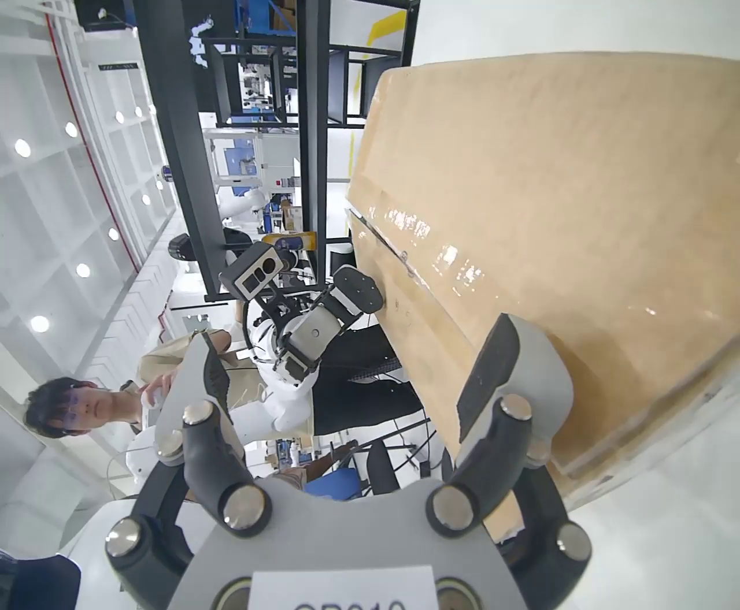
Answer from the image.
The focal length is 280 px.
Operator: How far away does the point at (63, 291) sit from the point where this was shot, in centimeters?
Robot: 418.8
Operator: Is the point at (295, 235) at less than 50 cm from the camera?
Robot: no
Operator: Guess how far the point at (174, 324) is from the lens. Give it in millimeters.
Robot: 4887
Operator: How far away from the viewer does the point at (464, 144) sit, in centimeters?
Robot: 14.1
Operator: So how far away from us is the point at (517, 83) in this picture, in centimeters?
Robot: 11.4
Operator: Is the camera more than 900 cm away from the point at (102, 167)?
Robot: no
